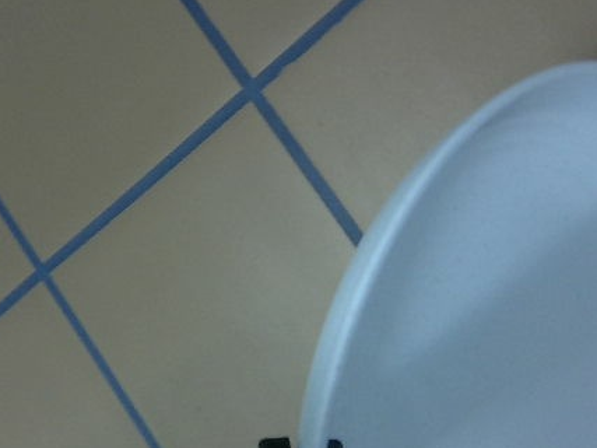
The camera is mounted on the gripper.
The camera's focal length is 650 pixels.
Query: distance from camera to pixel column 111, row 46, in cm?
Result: 52.4 cm
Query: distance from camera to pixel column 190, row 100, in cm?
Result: 50.2 cm
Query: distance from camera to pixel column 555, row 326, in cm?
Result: 23.6 cm
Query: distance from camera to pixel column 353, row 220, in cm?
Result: 47.3 cm
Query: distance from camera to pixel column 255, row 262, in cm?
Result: 49.8 cm
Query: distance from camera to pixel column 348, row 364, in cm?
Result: 19.0 cm
